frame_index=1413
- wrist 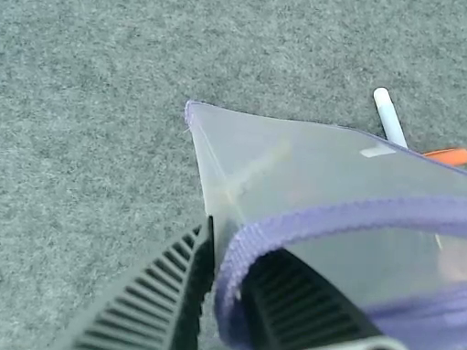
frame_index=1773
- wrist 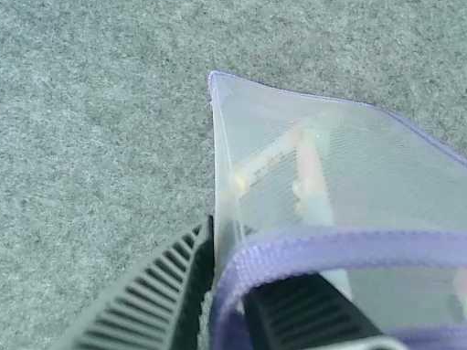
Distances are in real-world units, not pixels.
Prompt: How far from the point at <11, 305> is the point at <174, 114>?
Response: Straight line: 15.1 cm.

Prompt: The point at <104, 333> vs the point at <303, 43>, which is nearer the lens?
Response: The point at <104, 333> sits closer.

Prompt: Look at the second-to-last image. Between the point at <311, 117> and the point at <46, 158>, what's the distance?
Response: About 18.9 cm apart.

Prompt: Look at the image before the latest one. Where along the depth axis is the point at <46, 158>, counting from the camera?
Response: 27.8 cm or so.

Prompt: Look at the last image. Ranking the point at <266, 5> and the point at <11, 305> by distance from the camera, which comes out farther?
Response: The point at <266, 5> is the more distant one.

